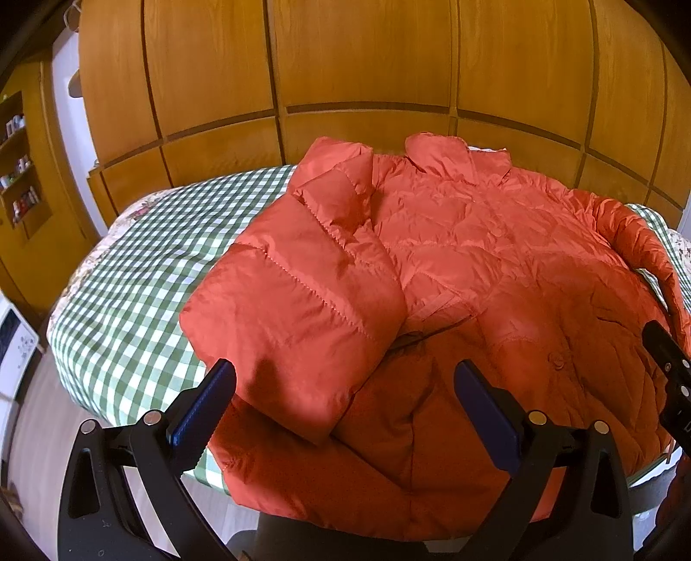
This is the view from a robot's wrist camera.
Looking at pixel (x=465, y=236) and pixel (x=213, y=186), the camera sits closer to pixel (x=465, y=236).
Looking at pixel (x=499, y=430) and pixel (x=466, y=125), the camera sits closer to pixel (x=499, y=430).
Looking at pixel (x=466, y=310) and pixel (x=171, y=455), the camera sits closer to pixel (x=171, y=455).
